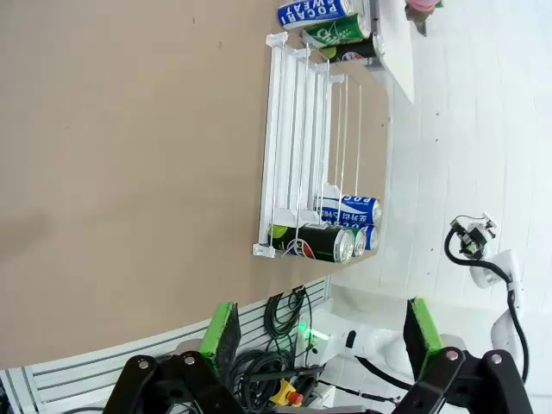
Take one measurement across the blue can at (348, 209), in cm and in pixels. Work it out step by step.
True size ≈ 12.0 cm
Opposite edges: (322, 208), (381, 211)
Apparent size = √((381 - 322)² + (211 - 208)²) = 59 px
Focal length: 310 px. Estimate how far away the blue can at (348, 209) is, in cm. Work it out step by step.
Distance from the camera = focal length · true size / apparent size = 310 · 12.0 / 59 = 63.1 cm
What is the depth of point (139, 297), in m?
0.351
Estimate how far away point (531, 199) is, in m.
1.413
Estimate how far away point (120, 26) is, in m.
0.275
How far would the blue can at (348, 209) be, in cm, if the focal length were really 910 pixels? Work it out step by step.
Distance from the camera = focal length · true size / apparent size = 910 · 12.0 / 59 = 185.1 cm
